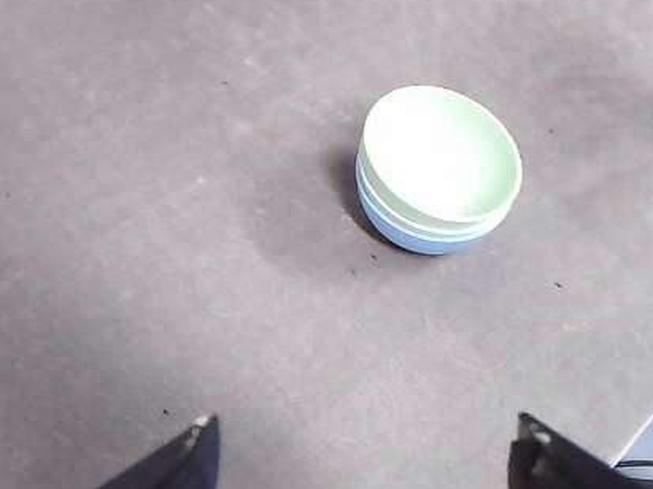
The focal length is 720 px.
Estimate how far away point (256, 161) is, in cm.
66.8
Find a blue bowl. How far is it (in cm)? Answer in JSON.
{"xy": [402, 237], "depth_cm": 61.1}
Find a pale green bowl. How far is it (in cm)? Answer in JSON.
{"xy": [440, 159], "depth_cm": 66.8}
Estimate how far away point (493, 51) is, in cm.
80.0
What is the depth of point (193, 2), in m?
0.769
